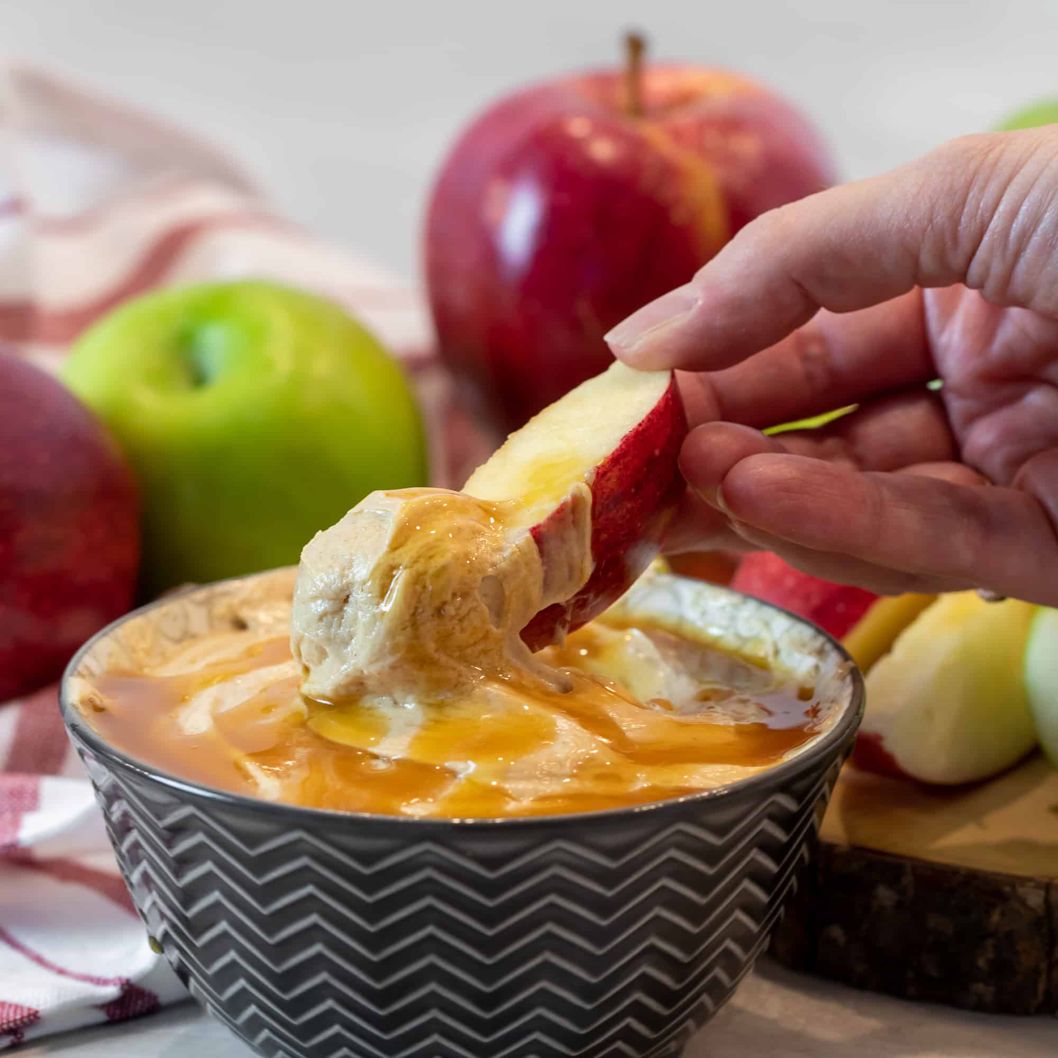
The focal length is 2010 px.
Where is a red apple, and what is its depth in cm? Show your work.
Position in the image: (596, 215)
Endpoints: (438, 332), (768, 91)
Apparent span = √((768 - 438)² + (332 - 91)²) = 409 px
Actual span ≈ 8.8 cm
Depth = focal length · actual span / apparent span = 2010 · 8.8 / 409 = 43.2 cm
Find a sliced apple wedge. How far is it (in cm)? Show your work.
Position in the image: (494, 551)
Endpoints: (303, 675), (684, 424)
Apparent span = √((684 - 303)² + (675 - 424)²) = 456 px
Actual span ≈ 5.8 cm
Depth = focal length · actual span / apparent span = 2010 · 5.8 / 456 = 25.6 cm
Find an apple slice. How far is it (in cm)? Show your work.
Position in the image: (617, 478)
Endpoints: (538, 647), (629, 368)
Apparent span = √((629 - 538)² + (647 - 368)²) = 293 px
Actual span ≈ 3.9 cm
Depth = focal length · actual span / apparent span = 2010 · 3.9 / 293 = 26.8 cm
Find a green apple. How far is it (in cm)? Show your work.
Position in the image: (246, 421)
Endpoints: (62, 376), (424, 462)
Apparent span = √((424 - 62)² + (462 - 376)²) = 372 px
Actual span ≈ 7.4 cm
Depth = focal length · actual span / apparent span = 2010 · 7.4 / 372 = 40.0 cm
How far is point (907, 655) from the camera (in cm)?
30.8
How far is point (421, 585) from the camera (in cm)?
24.4
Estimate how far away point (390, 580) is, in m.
0.244
